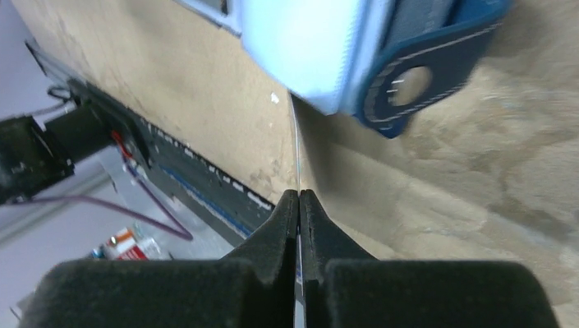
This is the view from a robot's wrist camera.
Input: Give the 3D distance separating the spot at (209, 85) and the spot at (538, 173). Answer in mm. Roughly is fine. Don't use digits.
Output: One hundred eighty-three millimetres.
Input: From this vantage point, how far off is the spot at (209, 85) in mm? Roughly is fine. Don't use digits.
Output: Two hundred twenty-six millimetres.
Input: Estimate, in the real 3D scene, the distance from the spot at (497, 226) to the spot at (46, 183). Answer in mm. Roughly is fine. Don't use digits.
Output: Four hundred forty-eight millimetres.
